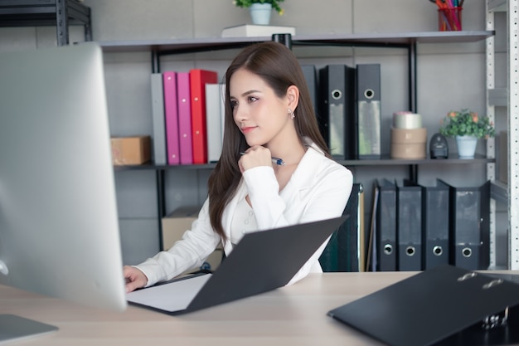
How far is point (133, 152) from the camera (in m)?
2.641
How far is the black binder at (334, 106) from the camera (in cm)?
251.4
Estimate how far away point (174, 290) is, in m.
1.188
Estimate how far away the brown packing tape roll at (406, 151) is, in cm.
254.7
